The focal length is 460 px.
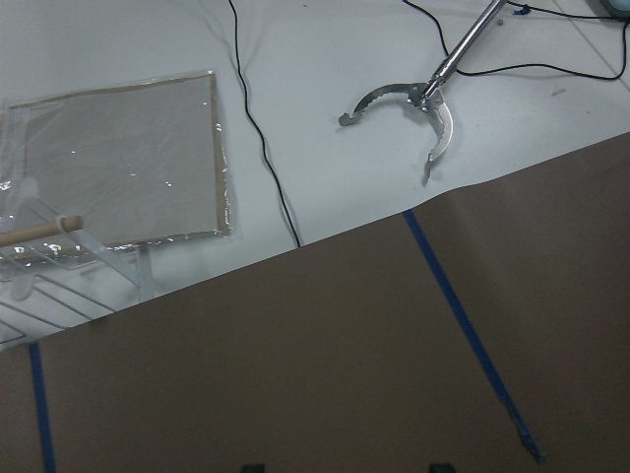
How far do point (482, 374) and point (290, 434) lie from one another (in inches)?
7.09

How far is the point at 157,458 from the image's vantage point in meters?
0.405

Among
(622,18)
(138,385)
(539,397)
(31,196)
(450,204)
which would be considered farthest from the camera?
(622,18)

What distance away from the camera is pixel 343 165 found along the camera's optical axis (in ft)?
2.071

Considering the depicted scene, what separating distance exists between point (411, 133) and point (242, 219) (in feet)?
0.868

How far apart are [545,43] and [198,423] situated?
2.316 ft

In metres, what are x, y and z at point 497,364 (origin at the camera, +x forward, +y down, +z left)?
(0.416, 0.114, -0.166)

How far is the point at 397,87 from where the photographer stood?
654mm

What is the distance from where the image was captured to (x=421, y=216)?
0.478 m

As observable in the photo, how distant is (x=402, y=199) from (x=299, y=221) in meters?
0.138

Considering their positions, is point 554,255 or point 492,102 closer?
point 554,255

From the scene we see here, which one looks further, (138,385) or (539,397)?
(138,385)

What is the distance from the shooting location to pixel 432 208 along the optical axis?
480mm

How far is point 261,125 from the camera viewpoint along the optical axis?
2.196ft

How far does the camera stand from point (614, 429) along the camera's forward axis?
0.389 meters

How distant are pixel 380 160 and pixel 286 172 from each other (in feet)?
0.426

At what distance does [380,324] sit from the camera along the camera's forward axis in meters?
0.438

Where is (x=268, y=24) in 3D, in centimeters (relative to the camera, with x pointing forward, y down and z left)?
(74.9, -35.1, 7.7)

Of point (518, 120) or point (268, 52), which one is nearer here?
point (518, 120)

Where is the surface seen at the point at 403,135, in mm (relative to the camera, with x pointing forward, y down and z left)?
(643, -145, -123)

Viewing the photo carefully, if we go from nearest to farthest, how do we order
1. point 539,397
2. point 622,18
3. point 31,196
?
point 539,397, point 31,196, point 622,18

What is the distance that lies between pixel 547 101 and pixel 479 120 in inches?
4.10

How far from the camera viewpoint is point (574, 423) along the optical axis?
1.289ft
